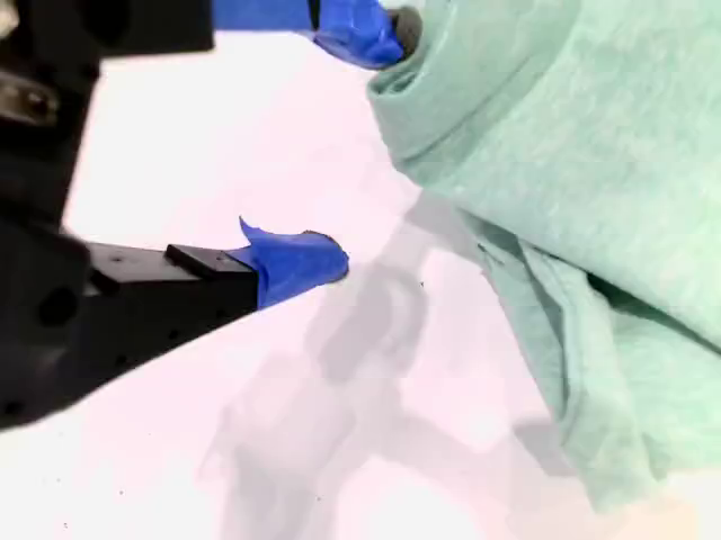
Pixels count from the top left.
Camera-wise, the surface at <530, 465> or the surface at <337, 424>, which is closer?
A. the surface at <337, 424> B. the surface at <530, 465>
=> B.
Camera-wise, the surface at <263, 365> or the surface at <470, 342>, which is closer?
A. the surface at <470, 342> B. the surface at <263, 365>
=> A.
Camera-wise, the surface at <397, 347> or the surface at <228, 459>, which is closer?
A. the surface at <228, 459> B. the surface at <397, 347>
=> B.
Is the surface at <210, 446> in excess of 10cm from the lens?
A. Yes B. No
=> A.
